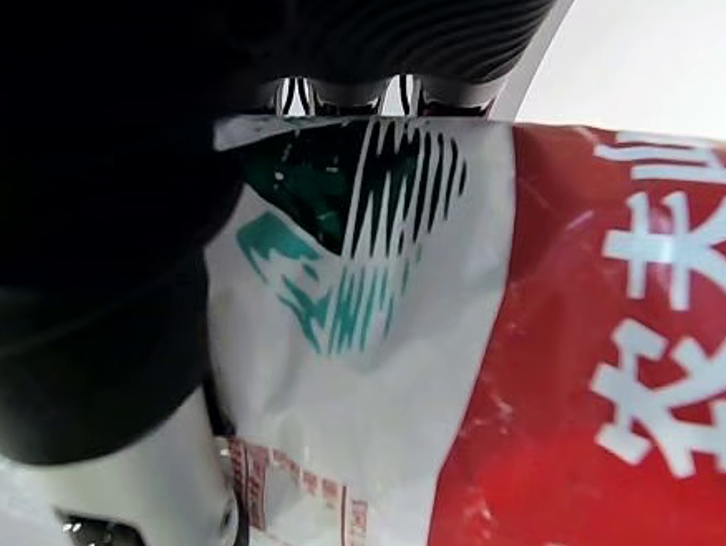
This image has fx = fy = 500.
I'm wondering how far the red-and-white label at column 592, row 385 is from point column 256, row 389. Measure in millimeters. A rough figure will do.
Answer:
Roughly 47 mm.
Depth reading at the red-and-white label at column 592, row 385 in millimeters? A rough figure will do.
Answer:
Its depth is about 71 mm.
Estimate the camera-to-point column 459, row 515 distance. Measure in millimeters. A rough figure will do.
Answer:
Its depth is about 75 mm.
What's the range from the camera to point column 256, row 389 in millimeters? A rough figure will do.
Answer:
Around 77 mm.
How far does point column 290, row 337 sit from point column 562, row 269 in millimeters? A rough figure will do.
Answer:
40 mm
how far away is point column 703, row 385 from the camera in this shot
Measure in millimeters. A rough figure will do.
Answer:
69 mm from the camera.
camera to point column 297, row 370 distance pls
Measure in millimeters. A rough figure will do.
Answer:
Point column 297, row 370 sits about 76 mm away.
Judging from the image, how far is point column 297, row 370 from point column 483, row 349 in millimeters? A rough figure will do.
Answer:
I get 27 mm.
